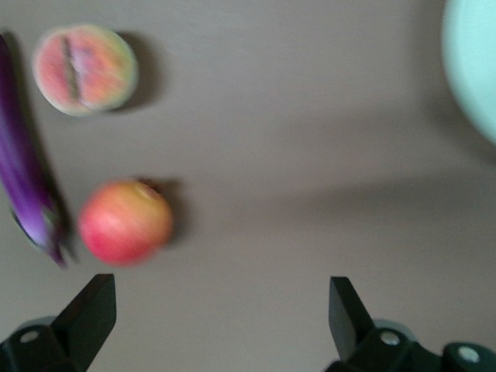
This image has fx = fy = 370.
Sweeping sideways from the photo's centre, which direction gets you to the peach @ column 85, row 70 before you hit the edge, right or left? Left.
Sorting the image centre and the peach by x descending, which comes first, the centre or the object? The centre.
